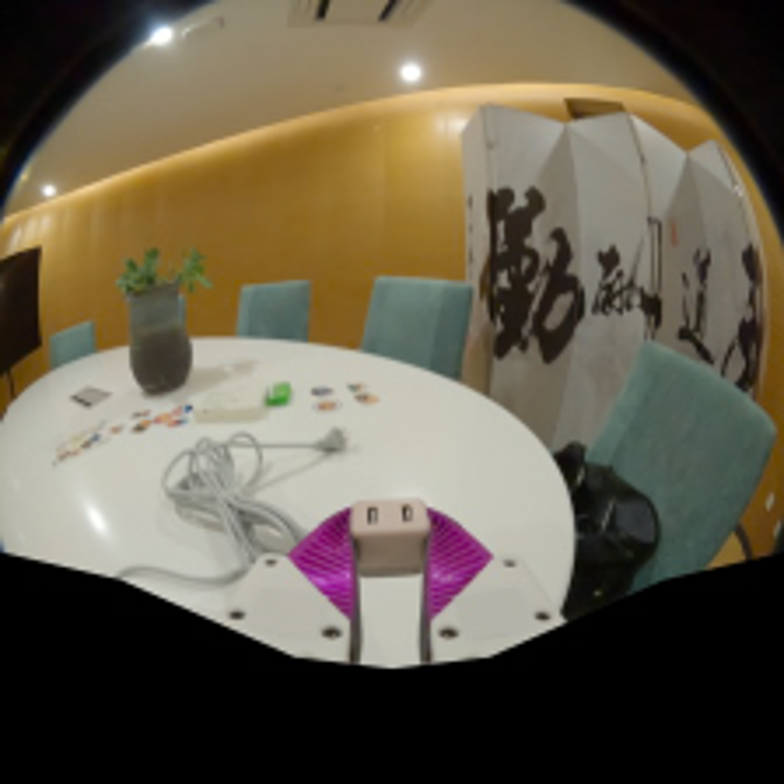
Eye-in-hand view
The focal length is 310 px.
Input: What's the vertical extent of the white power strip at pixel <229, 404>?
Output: ~1.2 in
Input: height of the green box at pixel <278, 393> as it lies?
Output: ~0.8 in
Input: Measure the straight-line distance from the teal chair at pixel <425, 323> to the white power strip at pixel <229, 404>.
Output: ~32.6 in
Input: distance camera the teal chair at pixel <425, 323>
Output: ~46.4 in
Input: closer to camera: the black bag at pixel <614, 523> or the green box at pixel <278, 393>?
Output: the black bag
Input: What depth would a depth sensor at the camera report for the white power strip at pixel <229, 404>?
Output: ~21.5 in
